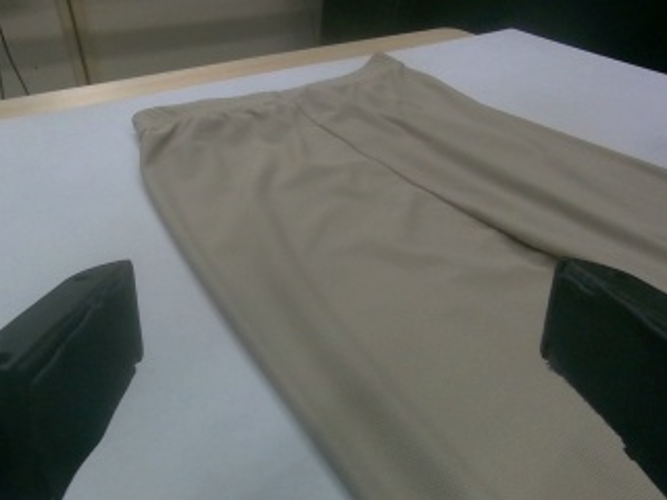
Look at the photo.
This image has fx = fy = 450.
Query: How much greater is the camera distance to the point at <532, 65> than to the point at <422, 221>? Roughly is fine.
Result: 26 cm.
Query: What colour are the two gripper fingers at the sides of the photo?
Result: The gripper fingers are black.
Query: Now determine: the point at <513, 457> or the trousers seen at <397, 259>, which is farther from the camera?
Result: The trousers seen at <397, 259>.
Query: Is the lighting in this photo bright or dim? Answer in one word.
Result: Dim
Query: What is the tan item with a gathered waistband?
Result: A pair of trousers
